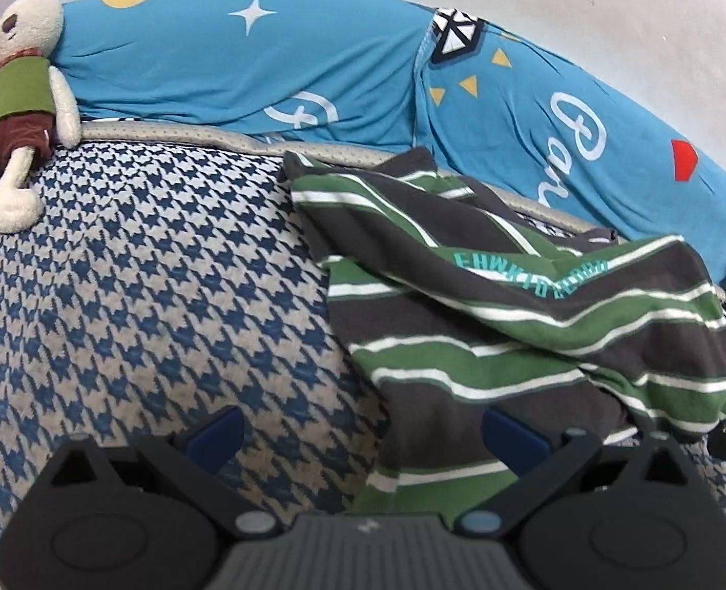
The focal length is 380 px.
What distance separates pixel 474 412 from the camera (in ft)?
0.65

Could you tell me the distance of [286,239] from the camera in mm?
270

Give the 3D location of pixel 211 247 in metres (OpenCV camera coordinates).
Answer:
(-0.106, -0.034, 0.253)

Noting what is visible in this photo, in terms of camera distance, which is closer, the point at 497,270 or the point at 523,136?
the point at 497,270

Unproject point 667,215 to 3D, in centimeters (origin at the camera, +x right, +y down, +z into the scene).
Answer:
(39.4, -11.1, 37.3)

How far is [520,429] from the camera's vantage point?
11.0 cm

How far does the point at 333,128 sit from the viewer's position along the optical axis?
1.186 feet

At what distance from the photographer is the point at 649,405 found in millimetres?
209

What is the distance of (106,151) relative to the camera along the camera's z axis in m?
0.31

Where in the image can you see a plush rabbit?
[17, 110]

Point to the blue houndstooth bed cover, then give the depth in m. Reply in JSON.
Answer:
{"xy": [145, 285], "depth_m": 0.221}

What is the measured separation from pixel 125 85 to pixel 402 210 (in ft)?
1.19

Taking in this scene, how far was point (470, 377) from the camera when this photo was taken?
21.4 centimetres

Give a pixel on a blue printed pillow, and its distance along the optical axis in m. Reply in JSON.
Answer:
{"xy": [268, 54], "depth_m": 0.324}

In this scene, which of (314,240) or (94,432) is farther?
(314,240)

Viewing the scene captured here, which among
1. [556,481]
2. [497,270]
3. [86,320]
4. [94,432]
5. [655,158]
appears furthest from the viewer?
[655,158]

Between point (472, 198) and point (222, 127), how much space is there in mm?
263

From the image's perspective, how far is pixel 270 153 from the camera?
35.0 cm

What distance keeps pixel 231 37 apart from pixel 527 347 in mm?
396

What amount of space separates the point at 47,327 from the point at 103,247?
75 mm
